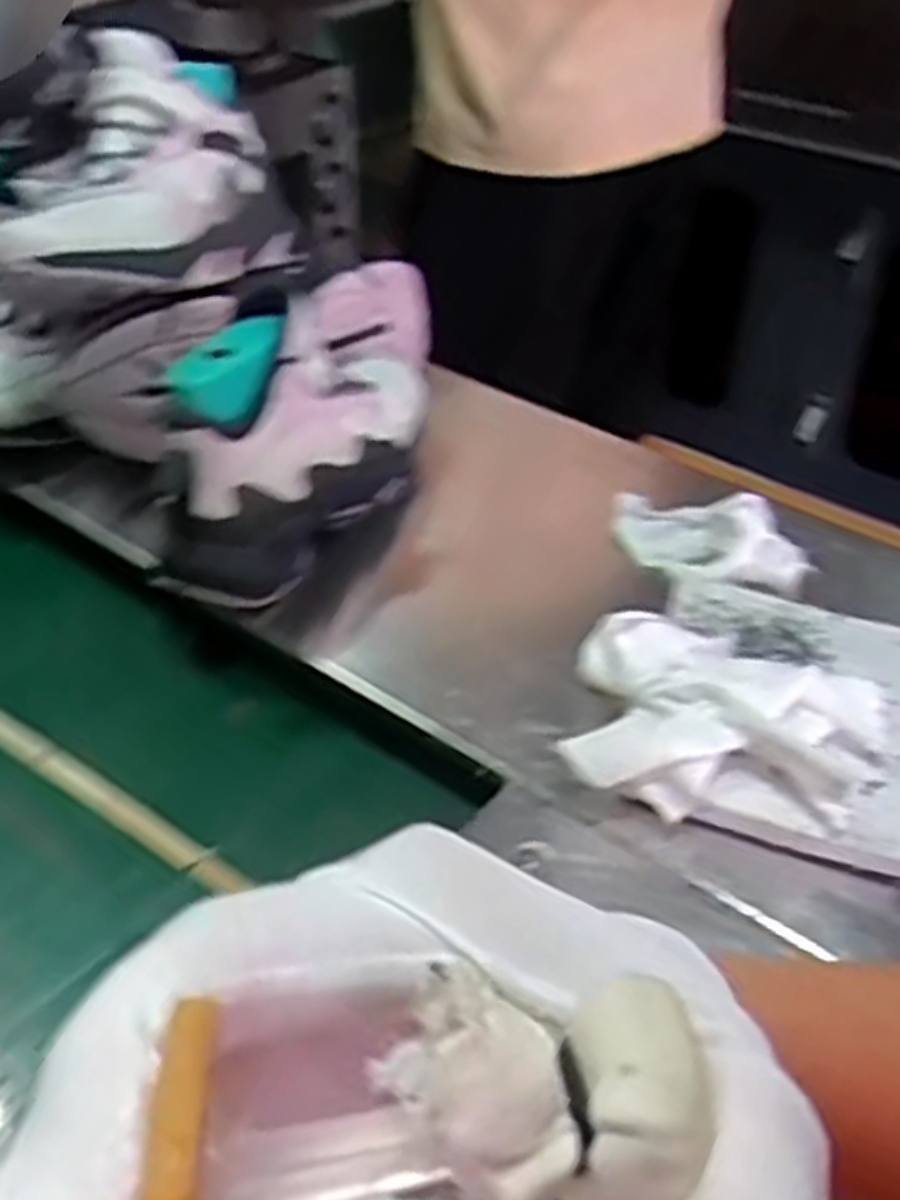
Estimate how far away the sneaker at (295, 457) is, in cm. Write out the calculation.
Opposite edges: (262, 290), (260, 608)
Actual span across the view ≈ 19.0 cm
Apparent span = √((262 - 260)² + (608 - 290)²) = 318 px
Focal length ≈ 1130 px
Depth = focal length × actual span / apparent span = 1130 × 19.0 / 318 = 67.5 cm
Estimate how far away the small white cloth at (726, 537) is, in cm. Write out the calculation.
Opposite edges: (612, 531), (813, 567)
Actual span across the view ≈ 11.9 cm
Apparent span = √((813 - 612)² + (567 - 531)²) = 204 px
Depth = focal length × actual span / apparent span = 1130 × 11.9 / 204 = 65.9 cm
